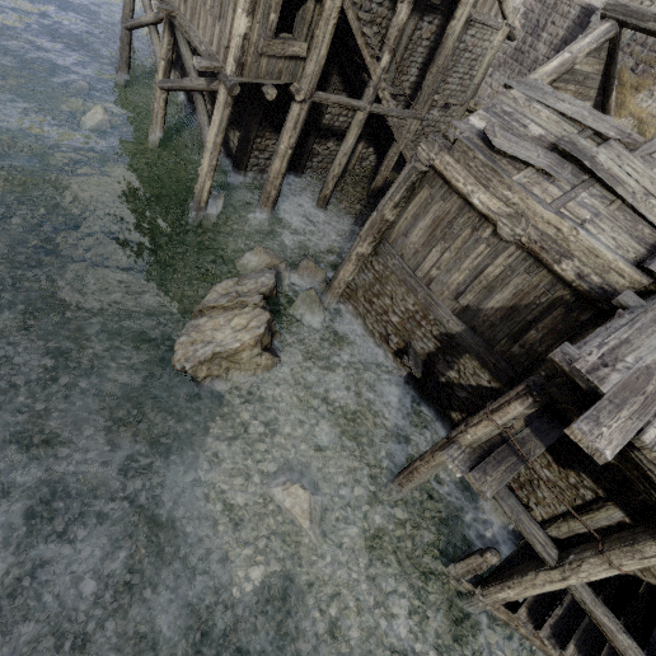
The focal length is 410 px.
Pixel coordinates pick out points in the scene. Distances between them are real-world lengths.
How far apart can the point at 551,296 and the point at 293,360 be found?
5979 millimetres

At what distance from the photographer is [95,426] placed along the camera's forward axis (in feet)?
26.2

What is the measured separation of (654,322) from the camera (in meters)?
6.07

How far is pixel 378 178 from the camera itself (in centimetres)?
1573

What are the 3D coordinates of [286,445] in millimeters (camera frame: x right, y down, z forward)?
(-934, 2596, 9096)

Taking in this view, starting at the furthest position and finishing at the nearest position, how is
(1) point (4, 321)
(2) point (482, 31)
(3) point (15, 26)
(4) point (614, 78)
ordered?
(3) point (15, 26)
(2) point (482, 31)
(4) point (614, 78)
(1) point (4, 321)

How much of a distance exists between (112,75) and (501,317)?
19.2m

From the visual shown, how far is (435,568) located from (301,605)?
2.81 m

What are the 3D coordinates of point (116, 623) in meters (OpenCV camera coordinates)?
(-3.27, 4.54, 6.27)

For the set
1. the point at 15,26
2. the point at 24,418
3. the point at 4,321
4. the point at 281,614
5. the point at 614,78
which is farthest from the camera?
the point at 15,26

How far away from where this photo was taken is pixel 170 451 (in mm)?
8192

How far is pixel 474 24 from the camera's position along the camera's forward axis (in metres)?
15.1

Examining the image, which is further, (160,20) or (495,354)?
(160,20)

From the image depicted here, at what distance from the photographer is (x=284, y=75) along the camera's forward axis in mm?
10753

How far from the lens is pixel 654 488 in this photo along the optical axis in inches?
207

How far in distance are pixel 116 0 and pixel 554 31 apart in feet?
79.2

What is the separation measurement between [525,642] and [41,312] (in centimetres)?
1215

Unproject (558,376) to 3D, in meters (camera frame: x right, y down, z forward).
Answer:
(3.20, 0.67, 5.84)

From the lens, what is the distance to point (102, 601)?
638 centimetres

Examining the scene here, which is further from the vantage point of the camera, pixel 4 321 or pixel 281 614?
pixel 4 321

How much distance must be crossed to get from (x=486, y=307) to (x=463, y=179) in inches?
105

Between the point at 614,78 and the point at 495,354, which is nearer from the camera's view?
the point at 495,354

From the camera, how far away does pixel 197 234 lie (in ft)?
41.3
